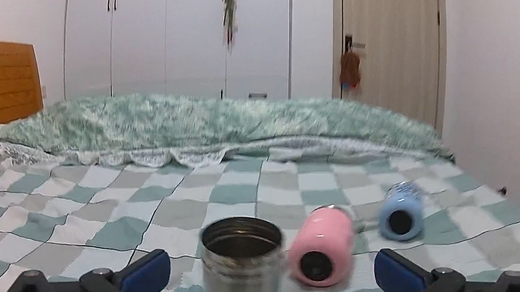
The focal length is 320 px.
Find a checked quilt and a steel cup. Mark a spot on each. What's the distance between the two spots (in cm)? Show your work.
Checked quilt: pixel (137, 204), depth: about 64.6 cm
Steel cup: pixel (241, 279), depth: about 21.8 cm
Gap across the image: about 27.0 cm
Depth gap = 64.6 - 21.8 = 42.8 cm
Distance = sqrt(gap across the image^2 + depth gap^2) = sqrt(27.0^2 + 42.8^2) = 50.6 cm
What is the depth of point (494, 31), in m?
1.615
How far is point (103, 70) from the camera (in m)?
2.098
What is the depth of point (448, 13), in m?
2.091
